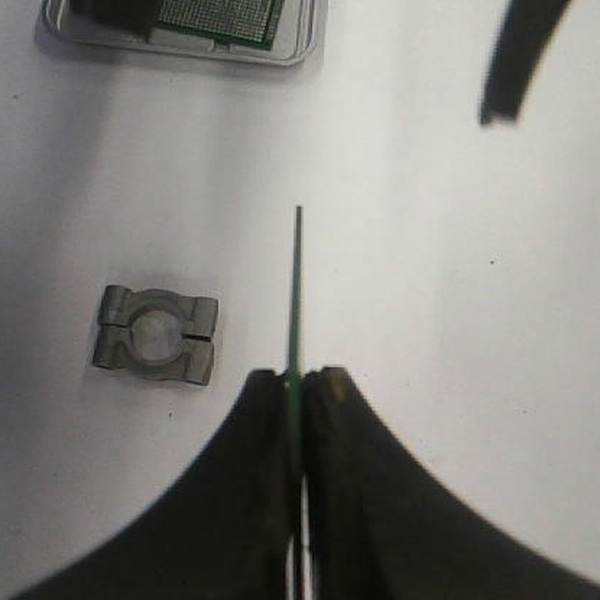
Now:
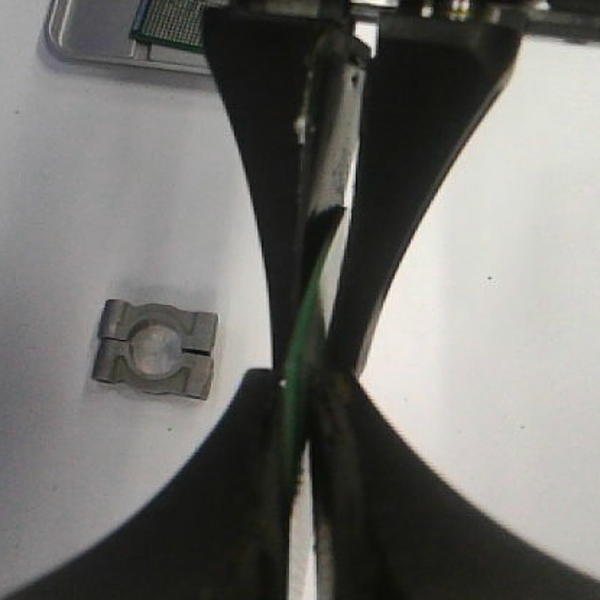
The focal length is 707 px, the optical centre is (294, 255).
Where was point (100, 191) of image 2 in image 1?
[99, 176]
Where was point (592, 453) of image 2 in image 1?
[595, 439]
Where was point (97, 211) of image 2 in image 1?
[96, 197]
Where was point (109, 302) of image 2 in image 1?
[109, 288]
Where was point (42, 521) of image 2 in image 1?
[44, 507]
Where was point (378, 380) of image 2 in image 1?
[379, 366]
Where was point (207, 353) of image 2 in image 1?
[208, 339]
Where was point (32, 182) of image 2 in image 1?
[31, 168]
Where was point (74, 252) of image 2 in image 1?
[73, 238]
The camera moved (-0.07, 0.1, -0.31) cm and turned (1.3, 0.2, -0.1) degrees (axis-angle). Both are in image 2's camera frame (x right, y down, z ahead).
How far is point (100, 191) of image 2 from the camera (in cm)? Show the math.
Same point in image 1: (99, 176)
Lens distortion: small
Corrected for the turn = (99, 176) rotated by (-1.3, -0.2, 0.1) degrees = (97, 192)
Shift in x = 97 − 100 = -3 px, too small to triangulate
Depth by eye ≈ 35.6 cm
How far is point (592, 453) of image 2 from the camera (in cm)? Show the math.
Same point in image 1: (595, 439)
Lens distortion: small
Corrected for the turn = (595, 439) rotated by (-1.3, -0.2, 0.1) degrees = (594, 456)
Shift in y = 456 − 453 = 3 px, too small to triangulate
Depth by eye ≈ 32.3 cm
